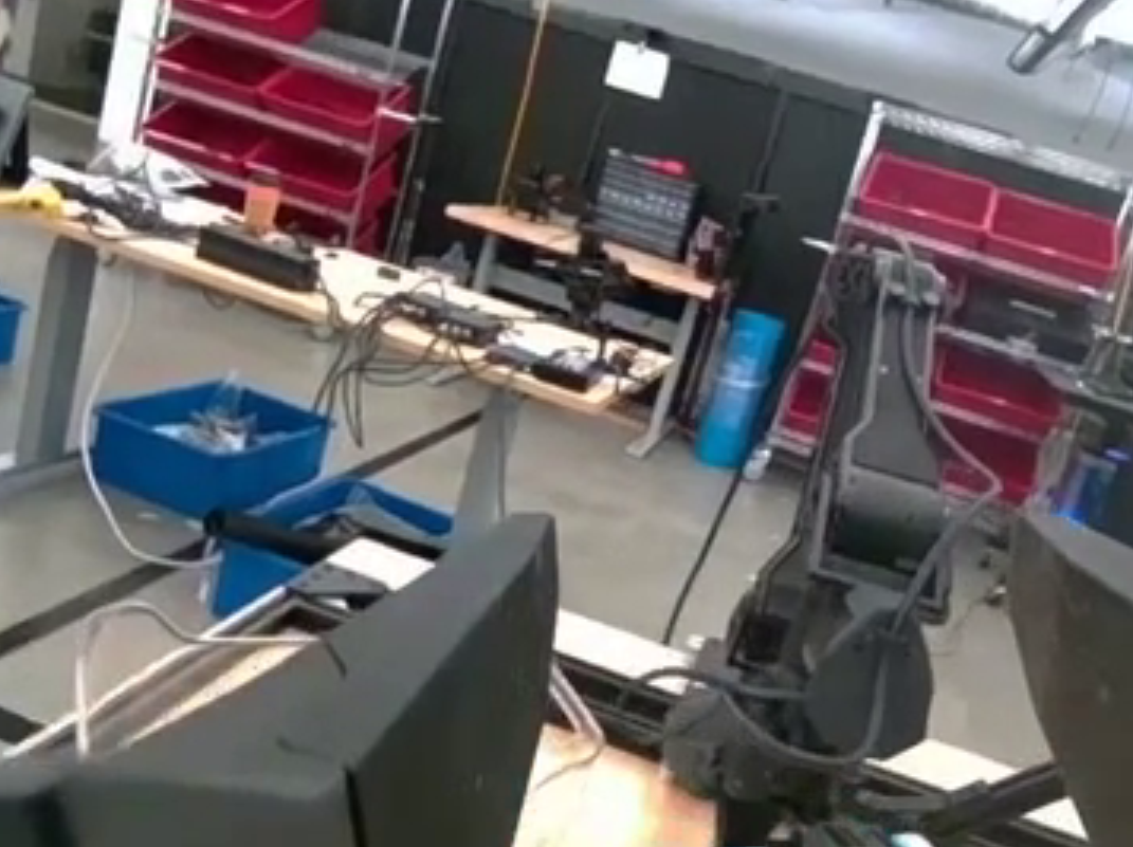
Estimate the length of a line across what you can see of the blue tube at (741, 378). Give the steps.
Physical size: about 68.3 cm
Endpoints: (718, 464), (760, 314)
Apparent size = sqrt((760 - 718)^2 + (464 - 314)^2) = 156 px
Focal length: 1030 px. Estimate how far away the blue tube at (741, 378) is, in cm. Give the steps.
Depth = focal length * physical size / apparent size = 1030 * 68.3 / 156 = 451.0 cm
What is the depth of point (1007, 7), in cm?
466.2
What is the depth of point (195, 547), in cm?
257.4
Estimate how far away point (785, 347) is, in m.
4.520
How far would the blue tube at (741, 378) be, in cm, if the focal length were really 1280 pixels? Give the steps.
Depth = focal length * physical size / apparent size = 1280 * 68.3 / 156 = 560.4 cm
